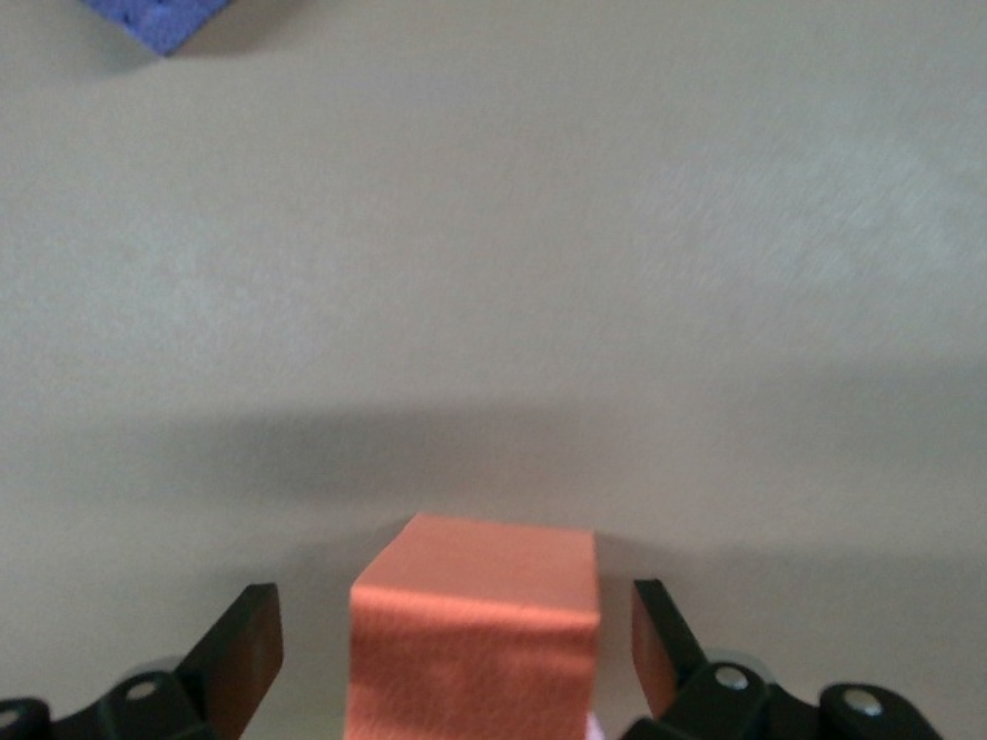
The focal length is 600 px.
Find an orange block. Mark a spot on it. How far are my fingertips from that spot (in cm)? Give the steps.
Where the fingertips would meet: pixel (457, 589), depth ≈ 16.4 cm
Orange block: pixel (474, 615), depth ≈ 13.8 cm
Ahead = object depth − fingertip depth = 13.8 − 16.4 = -2.6 cm
Right of the fingertips ≈ 0.6 cm
Down from the fingertips ≈ -0.3 cm
Total distance = √(ahead² + right² + down²) = √((-2.6)² + 0.6² + (-0.3)²) = 2.7 cm
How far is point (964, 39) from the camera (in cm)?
17.1
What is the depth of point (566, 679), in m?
0.136
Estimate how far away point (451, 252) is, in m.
0.197
